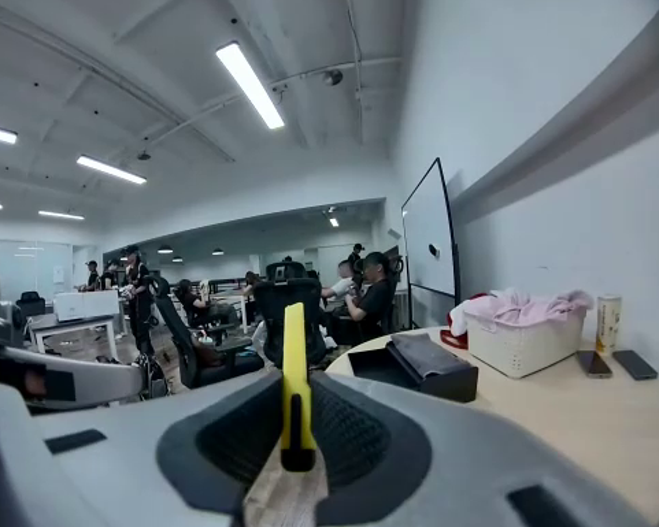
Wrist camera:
> Compare pixel column 443, row 345 with pixel column 345, row 196: which one is closer to the camera?
pixel column 443, row 345
> Depth estimate for pixel column 222, row 178, please. In m, please. Leave out the unit.
3.56
> Am I right that pixel column 218, row 221 is closer to the camera than pixel column 419, row 221, or not?
no
> Identify whichever of pixel column 451, row 381 and pixel column 311, row 144 lies farther from the camera.
pixel column 311, row 144
